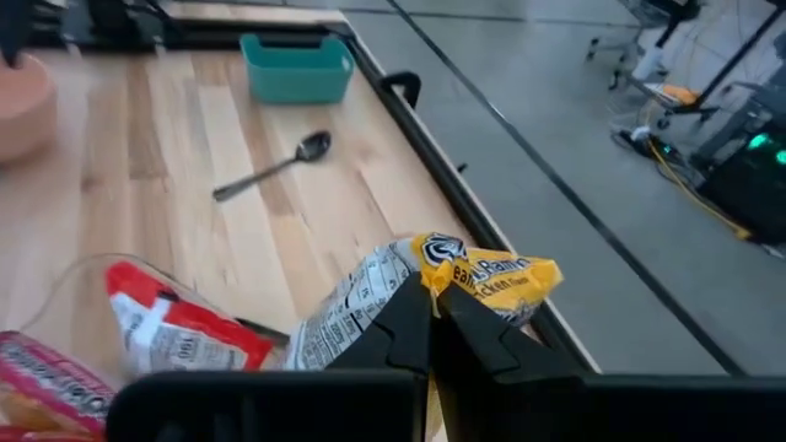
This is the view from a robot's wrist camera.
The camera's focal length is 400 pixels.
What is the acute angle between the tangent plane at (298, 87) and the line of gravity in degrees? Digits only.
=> 4
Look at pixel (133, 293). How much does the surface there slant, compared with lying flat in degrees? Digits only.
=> 22
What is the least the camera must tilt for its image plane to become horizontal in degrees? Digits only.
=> 44
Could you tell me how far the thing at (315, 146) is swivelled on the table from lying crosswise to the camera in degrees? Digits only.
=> 45
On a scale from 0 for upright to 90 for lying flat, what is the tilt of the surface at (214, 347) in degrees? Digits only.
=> 57
